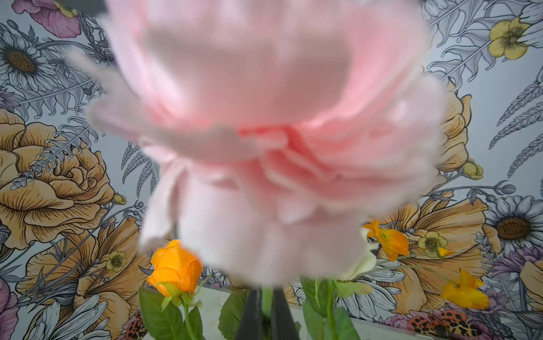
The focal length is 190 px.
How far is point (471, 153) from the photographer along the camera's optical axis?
41.4 centimetres

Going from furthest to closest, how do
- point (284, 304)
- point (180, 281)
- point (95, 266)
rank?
1. point (95, 266)
2. point (180, 281)
3. point (284, 304)

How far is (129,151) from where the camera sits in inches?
25.08

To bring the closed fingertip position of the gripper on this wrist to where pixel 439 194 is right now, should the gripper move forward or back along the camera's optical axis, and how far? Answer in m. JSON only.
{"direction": "forward", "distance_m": 0.356}

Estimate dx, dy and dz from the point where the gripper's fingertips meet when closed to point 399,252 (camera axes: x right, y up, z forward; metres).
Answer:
(0.209, -0.059, 0.203)

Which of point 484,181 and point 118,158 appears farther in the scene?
point 118,158

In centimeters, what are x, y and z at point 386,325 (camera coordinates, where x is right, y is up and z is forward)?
(35.8, -40.9, 56.4)

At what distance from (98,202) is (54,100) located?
0.265m

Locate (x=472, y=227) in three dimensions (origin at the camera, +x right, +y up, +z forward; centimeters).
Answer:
(48.0, -10.7, 44.1)

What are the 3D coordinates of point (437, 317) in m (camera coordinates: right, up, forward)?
(0.466, -0.353, 0.514)

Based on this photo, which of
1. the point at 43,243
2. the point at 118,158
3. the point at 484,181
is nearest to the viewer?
the point at 484,181

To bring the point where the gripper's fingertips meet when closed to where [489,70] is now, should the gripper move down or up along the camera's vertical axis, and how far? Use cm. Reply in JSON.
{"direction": "up", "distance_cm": 24.6}

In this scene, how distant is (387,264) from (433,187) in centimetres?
22.7

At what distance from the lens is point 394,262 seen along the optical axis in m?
0.523

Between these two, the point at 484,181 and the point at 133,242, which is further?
the point at 133,242

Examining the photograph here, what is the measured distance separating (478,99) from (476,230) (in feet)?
0.897

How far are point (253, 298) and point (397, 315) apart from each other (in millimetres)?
697

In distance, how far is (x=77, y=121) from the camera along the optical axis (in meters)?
0.518

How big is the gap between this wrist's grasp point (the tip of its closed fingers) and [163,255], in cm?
17.1

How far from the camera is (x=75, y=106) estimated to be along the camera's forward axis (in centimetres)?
51.4

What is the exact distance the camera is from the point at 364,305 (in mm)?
584

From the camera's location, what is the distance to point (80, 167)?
521 millimetres

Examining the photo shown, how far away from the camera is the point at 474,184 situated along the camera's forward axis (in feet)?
1.387

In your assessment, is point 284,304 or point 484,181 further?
point 484,181

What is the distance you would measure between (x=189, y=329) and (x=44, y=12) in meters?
0.747

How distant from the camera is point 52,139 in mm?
472

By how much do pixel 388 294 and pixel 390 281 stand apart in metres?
0.042
